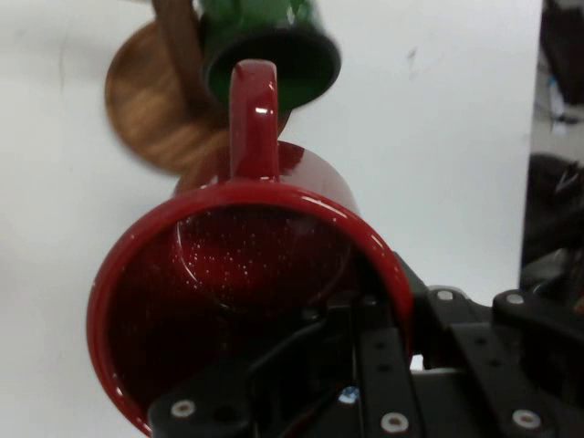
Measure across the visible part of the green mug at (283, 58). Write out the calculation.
Real span ≈ 8.4 cm
Edges: (203, 58), (340, 58)
Span in pixels = 340 - 203 = 137 px
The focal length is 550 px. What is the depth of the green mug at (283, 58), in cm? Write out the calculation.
Distance = focal length · real span / span in pixels = 550 · 8.4 / 137 = 33.7 cm
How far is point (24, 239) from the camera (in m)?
0.41
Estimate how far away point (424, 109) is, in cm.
46.3
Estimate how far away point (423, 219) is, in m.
0.45
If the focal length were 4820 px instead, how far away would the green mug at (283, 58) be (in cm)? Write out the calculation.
Distance = focal length · real span / span in pixels = 4820 · 8.4 / 137 = 295.5 cm
